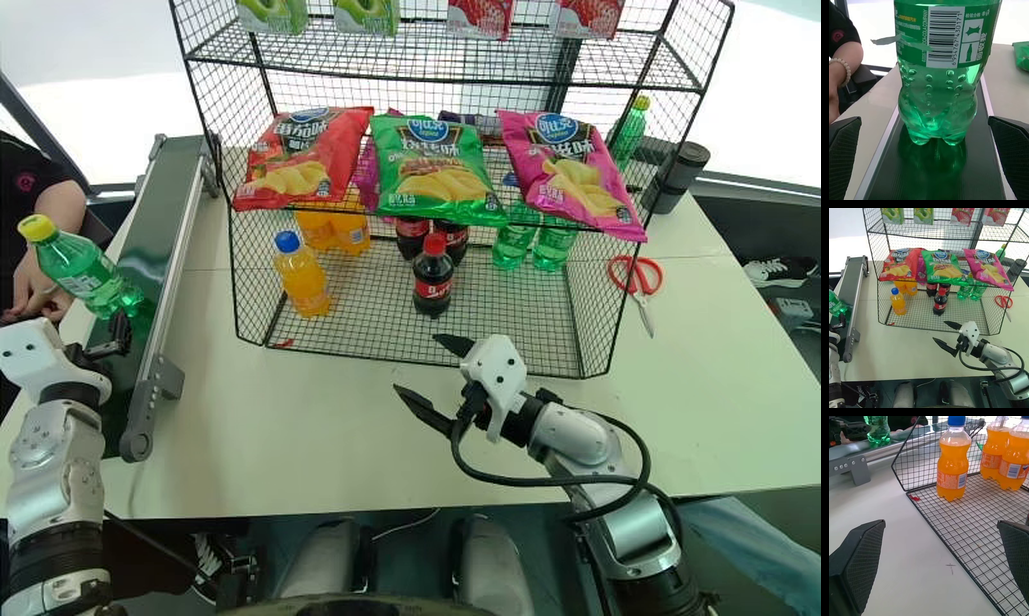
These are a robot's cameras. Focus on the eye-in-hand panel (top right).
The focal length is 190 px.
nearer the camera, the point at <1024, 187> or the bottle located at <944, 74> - the point at <1024, 187>
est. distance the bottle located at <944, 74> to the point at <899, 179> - 2.9 in
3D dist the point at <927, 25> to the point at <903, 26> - 0.6 in
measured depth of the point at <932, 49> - 3.9 in
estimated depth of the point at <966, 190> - 4.6 in
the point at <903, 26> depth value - 4.0 in
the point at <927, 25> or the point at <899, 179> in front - the point at <927, 25>
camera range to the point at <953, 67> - 4.2 in
